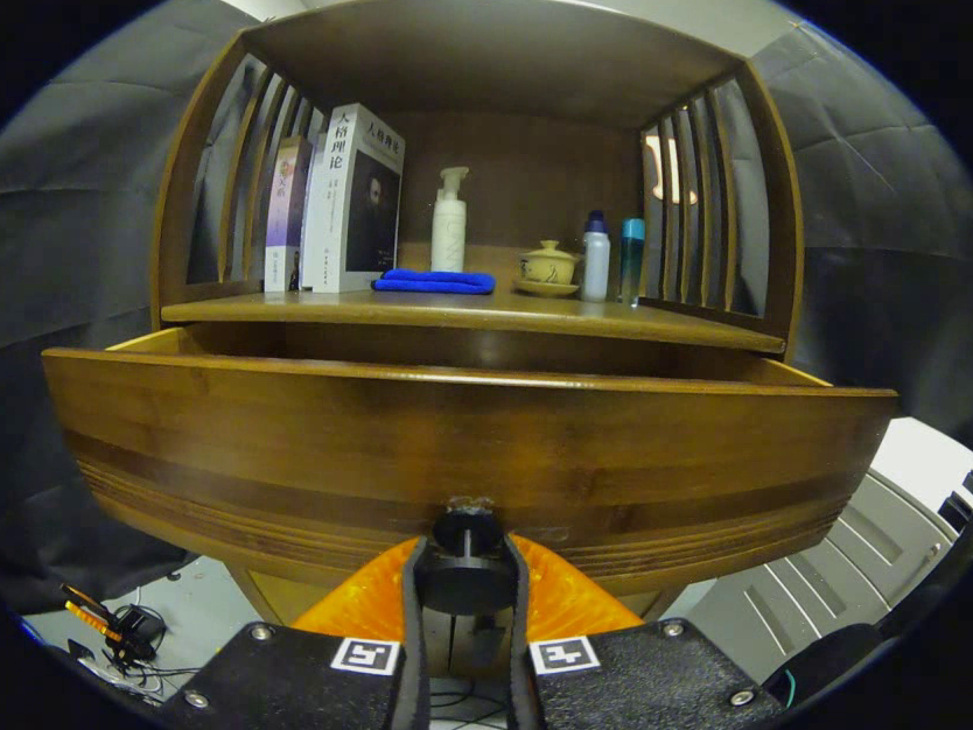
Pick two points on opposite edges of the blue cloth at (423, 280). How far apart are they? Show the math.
Physical size: about 13.5 cm
Edge pixels: (378, 279), (495, 283)
Size in the image = sqrt((495 - 378)^2 + (283 - 279)^2) = 117 px
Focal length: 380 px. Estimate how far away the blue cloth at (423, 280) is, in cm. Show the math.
Distance = focal length * physical size / size in the image = 380 * 13.5 / 117 = 43.8 cm
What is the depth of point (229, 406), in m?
0.134
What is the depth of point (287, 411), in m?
0.134
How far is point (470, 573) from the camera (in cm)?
11.1
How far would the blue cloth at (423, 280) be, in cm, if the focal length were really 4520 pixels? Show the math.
Distance = focal length * physical size / size in the image = 4520 * 13.5 / 117 = 521.5 cm
